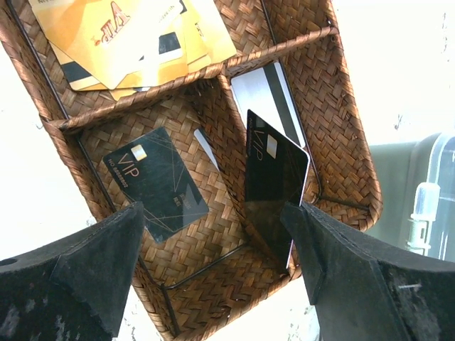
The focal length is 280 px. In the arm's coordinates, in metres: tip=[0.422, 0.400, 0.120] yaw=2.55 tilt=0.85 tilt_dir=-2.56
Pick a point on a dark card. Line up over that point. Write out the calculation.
Dark card: at (147, 167)
Spot straight below the gripper: (177, 185)
Error right in the image ~ -0.025 m
Error up in the image ~ 0.017 m
Image right, in the arm's axes = (cos(yaw), sin(yaw)) = (cos(2.55), sin(2.55)) = (-0.830, 0.558)
Image up, in the arm's axes = (-sin(yaw), cos(yaw)) = (-0.558, -0.830)
Move = error right * image right + error up * image up = -0.025 * (-0.830, 0.558) + 0.017 * (-0.558, -0.830) = (0.011, -0.028) m
Target = tip + move = (0.422, 0.400) + (0.011, -0.028) = (0.433, 0.372) m
Distance to move = sqrt(0.011**2 + (-0.028)**2) = 0.030 m
Lined up already (within 0.02 m)? 0.030 >= 0.02, so no
